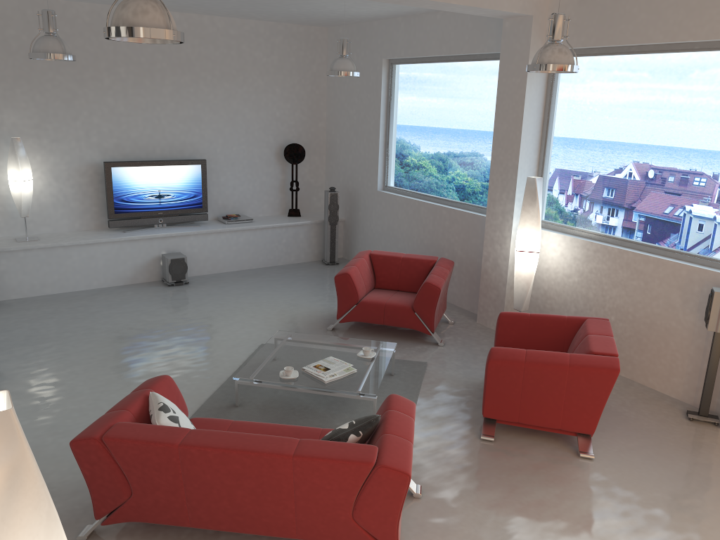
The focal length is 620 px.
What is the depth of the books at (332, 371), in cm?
513.7
